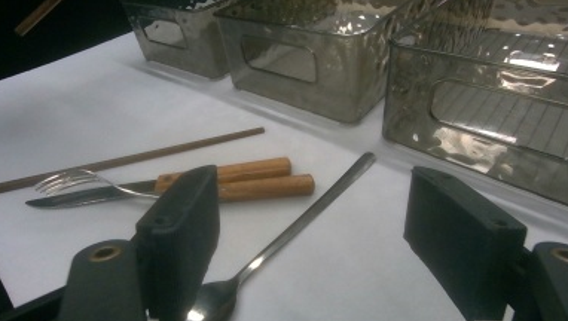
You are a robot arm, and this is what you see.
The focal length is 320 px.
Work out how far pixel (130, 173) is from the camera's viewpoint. The camera is 25.9 centimeters from pixel (130, 173).
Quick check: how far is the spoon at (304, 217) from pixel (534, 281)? They're about 15.0 centimeters apart.
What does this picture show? It shows a gripper's view of some cutlery and a thin stick lying on a white surface in front of a row of see-through bins.
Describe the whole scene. A white surface holds a fork and a knife with wooden handles, a long metal spoon and a thin brown stick. Behind them is a row of see-through, greyish-brown bins. Dark gripper fingers reach in from the bottom of the view.
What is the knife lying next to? The knife is lying next to the fork.
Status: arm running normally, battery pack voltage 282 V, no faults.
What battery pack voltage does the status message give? 282 V
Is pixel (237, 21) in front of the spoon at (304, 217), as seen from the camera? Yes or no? no
